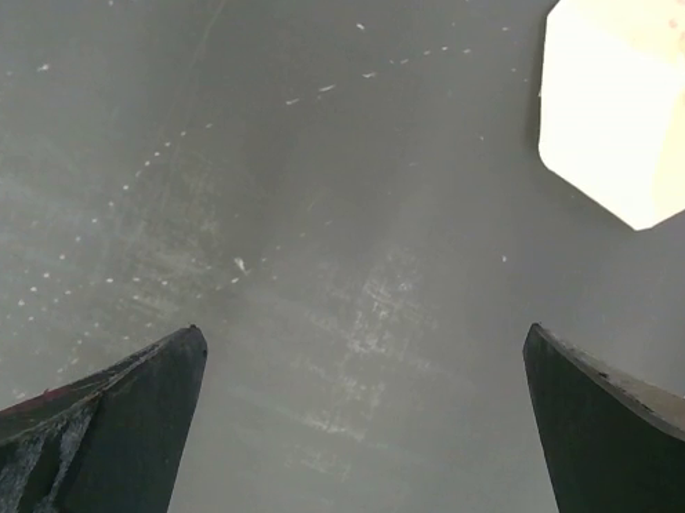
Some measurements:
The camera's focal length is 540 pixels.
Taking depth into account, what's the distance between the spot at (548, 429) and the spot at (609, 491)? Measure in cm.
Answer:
I'd say 3.4 cm.
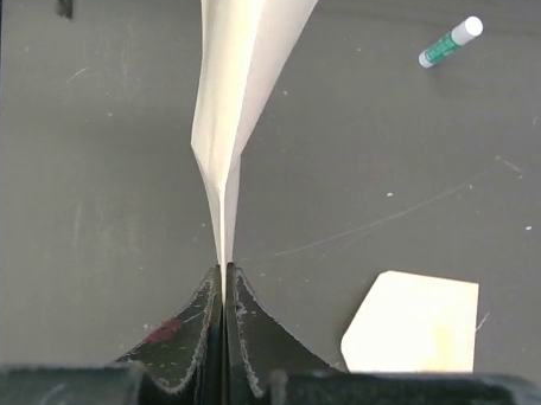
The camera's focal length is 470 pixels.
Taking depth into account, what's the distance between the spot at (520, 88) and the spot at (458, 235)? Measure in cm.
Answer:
I'd say 21.1 cm.
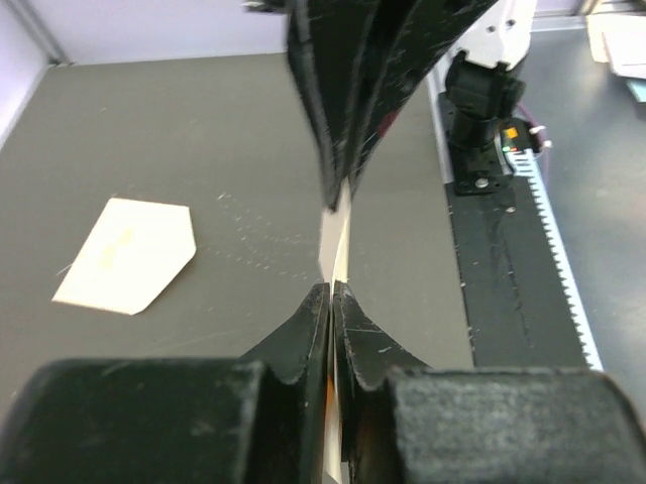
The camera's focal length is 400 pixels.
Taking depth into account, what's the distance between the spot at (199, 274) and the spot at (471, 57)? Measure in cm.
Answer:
I'd say 41.1 cm.
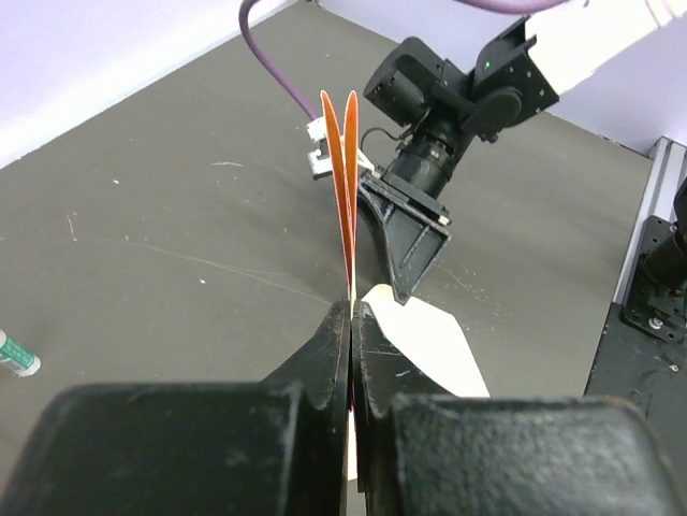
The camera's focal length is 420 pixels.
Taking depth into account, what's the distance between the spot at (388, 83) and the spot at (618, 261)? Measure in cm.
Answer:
I'd say 39.1 cm.
